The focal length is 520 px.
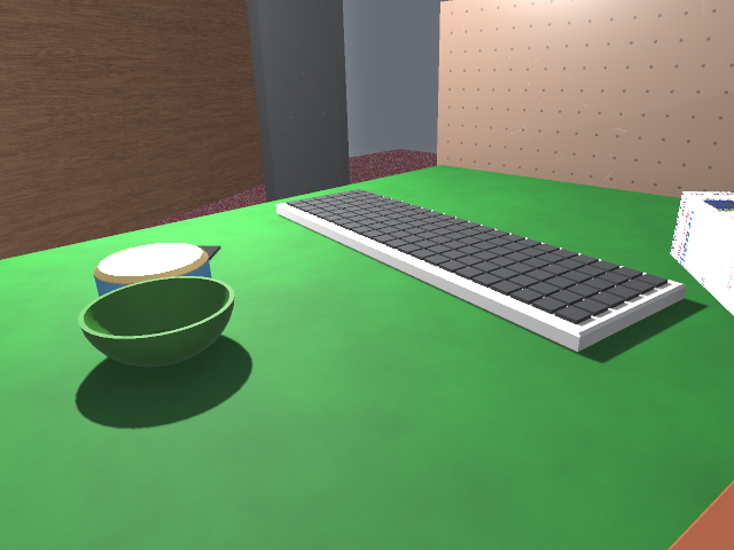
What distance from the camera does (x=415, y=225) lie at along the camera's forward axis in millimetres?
540

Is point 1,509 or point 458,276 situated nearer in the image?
point 1,509

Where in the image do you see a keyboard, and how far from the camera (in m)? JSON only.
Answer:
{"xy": [491, 266], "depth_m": 0.424}

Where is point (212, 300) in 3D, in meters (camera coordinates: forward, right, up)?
(0.367, -0.109, -0.018)

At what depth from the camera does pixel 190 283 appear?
37.4 cm

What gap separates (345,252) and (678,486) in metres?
0.351

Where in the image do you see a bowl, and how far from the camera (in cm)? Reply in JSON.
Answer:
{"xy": [158, 315], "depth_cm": 36.8}

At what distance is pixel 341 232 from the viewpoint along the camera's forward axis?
537 mm

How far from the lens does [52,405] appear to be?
0.291 metres

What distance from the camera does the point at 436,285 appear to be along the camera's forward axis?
42.6 centimetres

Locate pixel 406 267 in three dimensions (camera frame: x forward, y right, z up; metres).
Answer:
(0.454, 0.035, 0.007)

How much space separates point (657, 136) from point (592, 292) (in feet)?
1.408

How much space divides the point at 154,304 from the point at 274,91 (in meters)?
1.099

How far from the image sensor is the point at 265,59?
1.306 m

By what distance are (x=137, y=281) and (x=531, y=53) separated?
0.666m

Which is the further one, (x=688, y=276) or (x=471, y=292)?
(x=688, y=276)

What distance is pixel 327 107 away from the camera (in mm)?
1472

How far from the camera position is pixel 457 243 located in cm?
48.1
